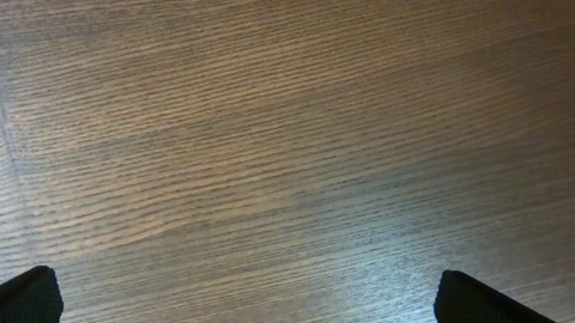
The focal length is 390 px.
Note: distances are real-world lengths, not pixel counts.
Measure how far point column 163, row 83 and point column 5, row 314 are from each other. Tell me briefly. Close to 0.132 m.
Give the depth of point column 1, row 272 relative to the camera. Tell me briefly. Estimated at 0.177 m.
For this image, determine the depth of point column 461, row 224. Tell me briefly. I'd estimate 0.232 m.
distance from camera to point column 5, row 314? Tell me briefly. Approximately 0.070 m.
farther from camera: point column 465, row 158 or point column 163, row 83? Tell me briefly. I'd go with point column 465, row 158.
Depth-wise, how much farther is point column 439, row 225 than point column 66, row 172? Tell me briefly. Around 0.050 m deeper.
